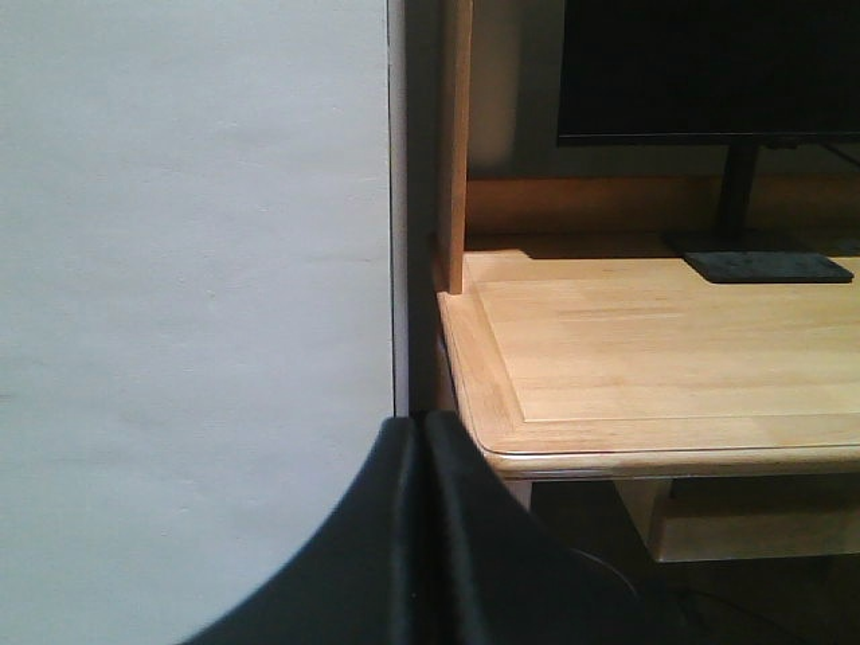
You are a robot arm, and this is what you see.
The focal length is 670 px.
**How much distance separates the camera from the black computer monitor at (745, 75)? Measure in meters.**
around 0.772 metres

